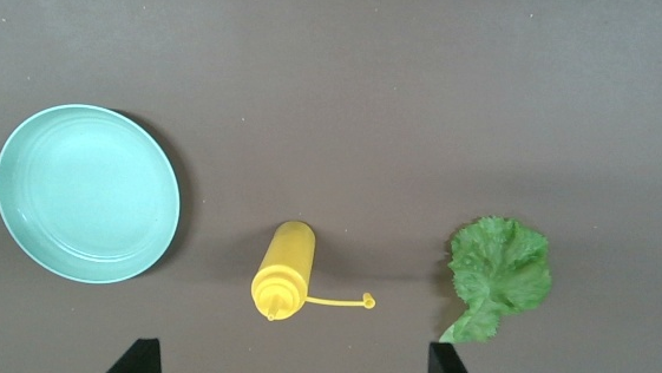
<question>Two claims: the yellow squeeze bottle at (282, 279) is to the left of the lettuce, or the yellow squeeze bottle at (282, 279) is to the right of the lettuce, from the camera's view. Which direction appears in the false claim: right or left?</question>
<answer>Right</answer>
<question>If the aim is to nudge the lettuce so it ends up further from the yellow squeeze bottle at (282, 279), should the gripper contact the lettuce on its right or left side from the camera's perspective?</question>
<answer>Left</answer>
